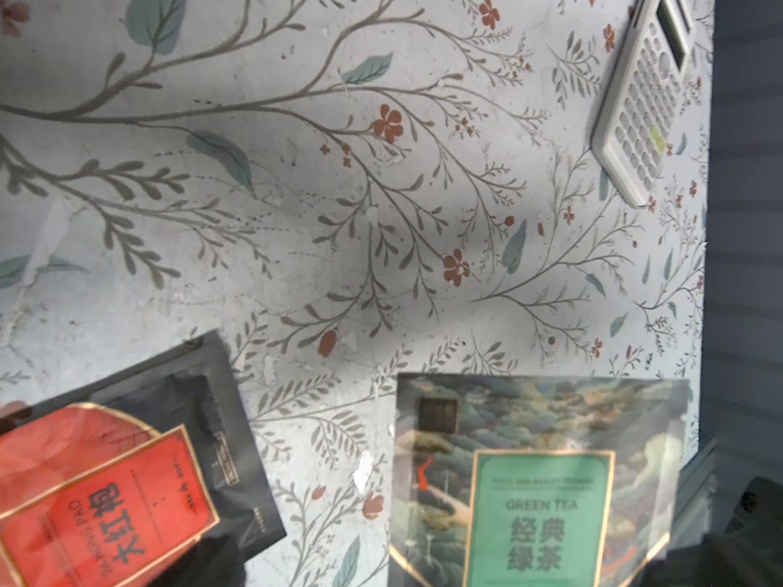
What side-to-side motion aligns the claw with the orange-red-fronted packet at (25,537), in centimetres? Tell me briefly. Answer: Around 12.3 centimetres to the left.
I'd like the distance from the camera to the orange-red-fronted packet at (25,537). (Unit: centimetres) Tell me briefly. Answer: Estimated at 13.6 centimetres.
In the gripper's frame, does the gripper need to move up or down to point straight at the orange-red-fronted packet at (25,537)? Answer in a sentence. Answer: Shift down.
